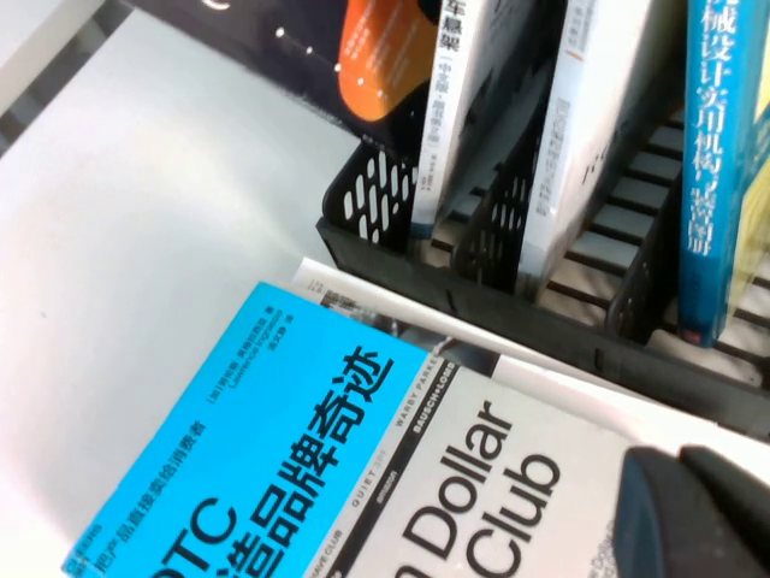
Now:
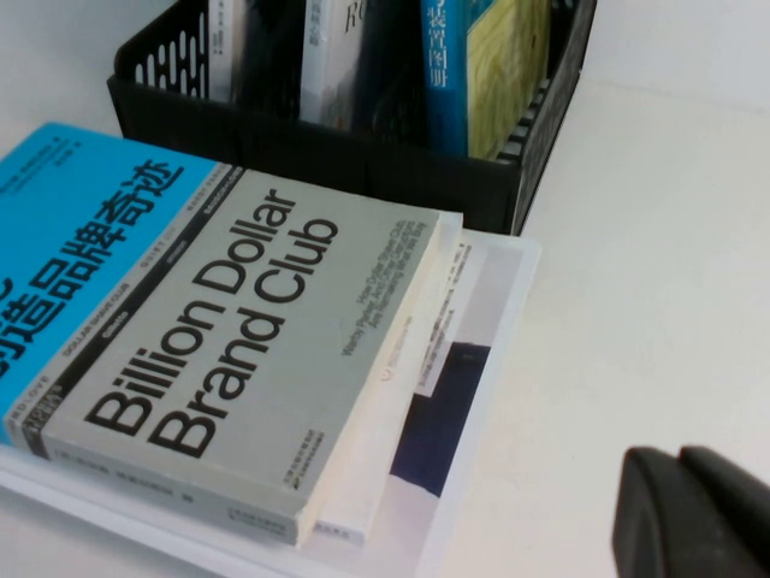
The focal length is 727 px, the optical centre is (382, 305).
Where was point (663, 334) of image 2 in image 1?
out of view
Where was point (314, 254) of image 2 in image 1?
[532, 510]
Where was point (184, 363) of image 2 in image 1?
out of view
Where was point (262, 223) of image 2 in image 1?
[475, 453]
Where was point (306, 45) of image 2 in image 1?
[531, 211]
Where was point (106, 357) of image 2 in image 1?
out of view
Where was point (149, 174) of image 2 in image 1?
[359, 367]
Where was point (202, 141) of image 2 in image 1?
[413, 289]
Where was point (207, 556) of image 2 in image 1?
out of view
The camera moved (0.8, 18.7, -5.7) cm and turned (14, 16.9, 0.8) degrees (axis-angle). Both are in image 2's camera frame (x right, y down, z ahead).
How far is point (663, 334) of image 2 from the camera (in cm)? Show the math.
Match in image 1: out of view, so can't triangulate
Depth by eye ~ 42.1 cm
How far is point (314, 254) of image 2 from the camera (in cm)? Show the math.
Match in image 1: (532, 510)
Lens distortion: small
Corrected for the turn = (532, 510) rotated by (-14, -16.9, -0.8) degrees = (323, 715)
Disparity in y = 715 - 254 = 461 px
Pixels from centre = 715 - 305 = 410 px
Depth = (focal length * move down - pixels from centre * move ahead) / disparity = (727 * 18.7 - 410 * (-5.7)) / 461 = (13594.9 - (-2337)) / 461 = 15931.9 / 461 = 34.6 cm
